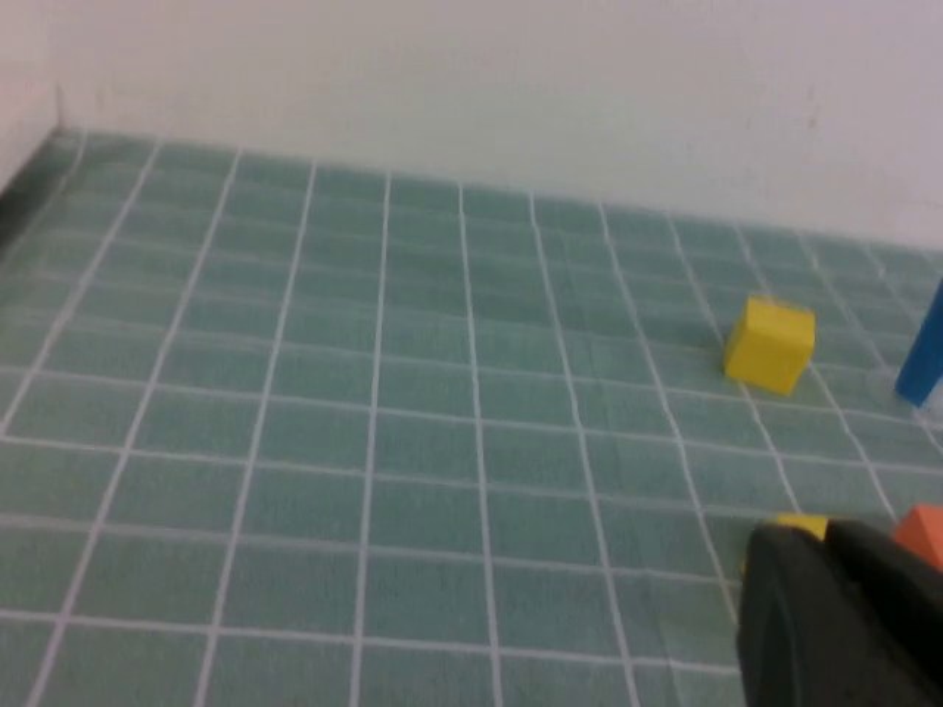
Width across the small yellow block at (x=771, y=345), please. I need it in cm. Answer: 4.0 cm, roughly.
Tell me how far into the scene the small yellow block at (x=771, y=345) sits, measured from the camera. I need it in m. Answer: Approximately 0.469 m.
